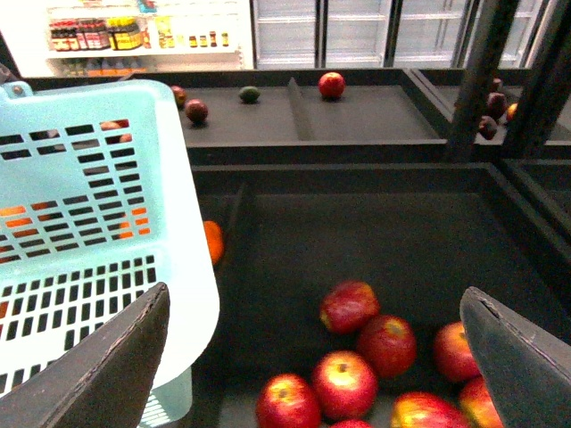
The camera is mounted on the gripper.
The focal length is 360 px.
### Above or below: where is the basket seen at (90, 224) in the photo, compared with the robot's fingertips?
In the photo, the basket seen at (90, 224) is above the robot's fingertips.

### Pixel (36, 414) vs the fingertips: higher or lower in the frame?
In the frame, pixel (36, 414) appears lower than the fingertips.

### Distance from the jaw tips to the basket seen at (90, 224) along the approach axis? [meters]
0.260m along the approach axis.

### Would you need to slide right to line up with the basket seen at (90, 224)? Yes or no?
No

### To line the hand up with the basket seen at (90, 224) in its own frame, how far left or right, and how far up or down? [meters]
Move 0.227m left and 0.133m down.

